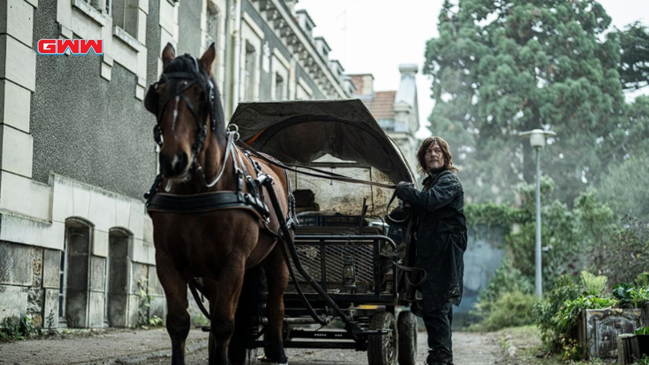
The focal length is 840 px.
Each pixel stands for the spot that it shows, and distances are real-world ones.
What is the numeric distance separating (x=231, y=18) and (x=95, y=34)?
297 inches

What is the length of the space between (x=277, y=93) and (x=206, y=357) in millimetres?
15156

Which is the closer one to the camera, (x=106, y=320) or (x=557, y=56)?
(x=106, y=320)

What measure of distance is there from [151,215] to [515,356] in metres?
7.67

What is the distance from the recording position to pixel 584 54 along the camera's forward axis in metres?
49.4

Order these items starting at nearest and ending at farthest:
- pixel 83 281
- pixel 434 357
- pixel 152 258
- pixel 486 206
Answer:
pixel 434 357 → pixel 83 281 → pixel 152 258 → pixel 486 206

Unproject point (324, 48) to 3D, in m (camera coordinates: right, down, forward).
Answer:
(-0.01, -5.34, 33.56)

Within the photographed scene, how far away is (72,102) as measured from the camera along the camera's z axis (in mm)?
11945

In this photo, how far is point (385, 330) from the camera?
841 centimetres

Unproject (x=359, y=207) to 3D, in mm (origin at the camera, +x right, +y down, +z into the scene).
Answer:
(443, 319, 10766)

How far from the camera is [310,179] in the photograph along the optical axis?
10.8 metres

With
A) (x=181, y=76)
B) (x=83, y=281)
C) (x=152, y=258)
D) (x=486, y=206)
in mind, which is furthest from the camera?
(x=486, y=206)

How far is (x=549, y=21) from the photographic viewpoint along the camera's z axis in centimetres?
5028

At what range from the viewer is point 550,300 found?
13266mm

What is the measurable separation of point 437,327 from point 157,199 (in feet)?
9.84

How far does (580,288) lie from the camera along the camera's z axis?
1292cm

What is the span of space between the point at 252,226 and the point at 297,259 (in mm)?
1356

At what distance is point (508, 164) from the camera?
51344mm

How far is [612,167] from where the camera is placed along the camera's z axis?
151ft

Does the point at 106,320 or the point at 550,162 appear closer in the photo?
the point at 106,320

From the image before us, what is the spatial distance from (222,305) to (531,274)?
21864mm

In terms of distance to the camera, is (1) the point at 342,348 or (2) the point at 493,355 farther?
(2) the point at 493,355

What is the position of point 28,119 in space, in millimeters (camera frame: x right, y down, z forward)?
(-3751, -793, 10672)
